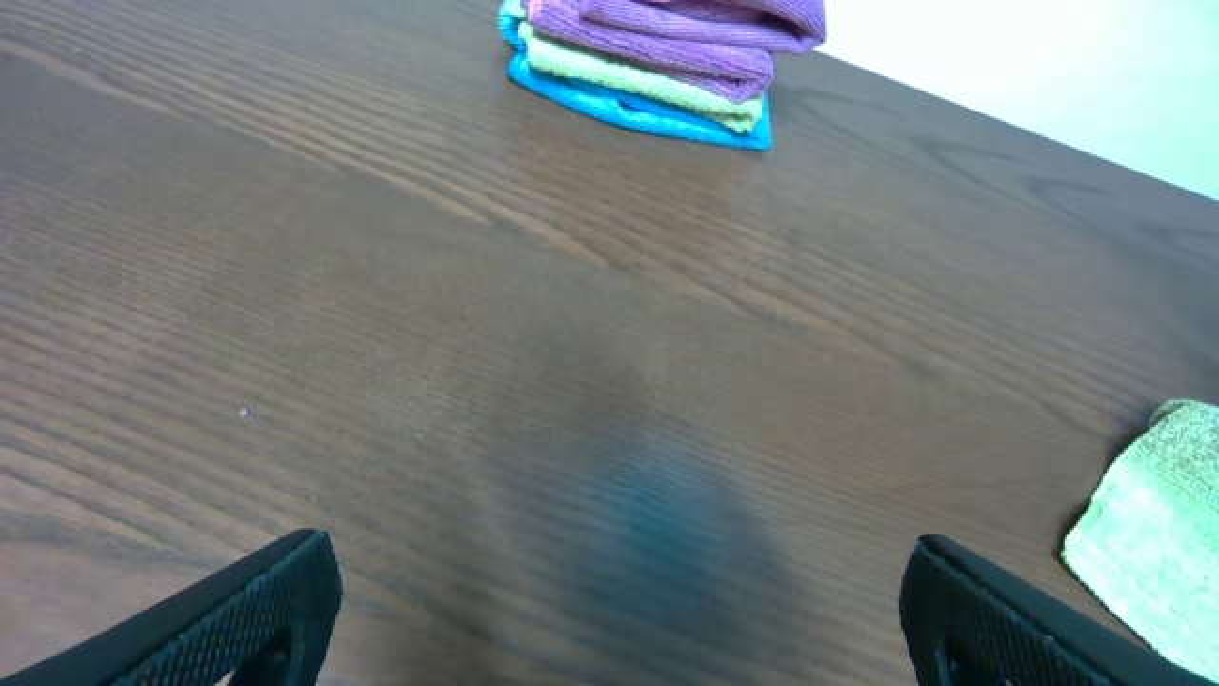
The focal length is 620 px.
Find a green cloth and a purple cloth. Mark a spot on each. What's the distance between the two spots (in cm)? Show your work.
Green cloth: pixel (557, 58), depth ~ 35.7 cm
Purple cloth: pixel (709, 40), depth ~ 35.2 cm
Offset in the image plane ~ 8.8 cm
Depth offset = 35.7 - 35.2 = 0.5 cm
Straight-line distance = sqrt(offset in the image plane**2 + depth offset**2) = sqrt(8.8**2 + 0.5**2) = 8.8 cm
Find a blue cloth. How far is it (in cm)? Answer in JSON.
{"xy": [629, 111], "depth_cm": 37.8}
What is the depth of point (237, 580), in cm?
7.4
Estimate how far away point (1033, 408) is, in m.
0.319
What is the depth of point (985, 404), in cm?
31.2
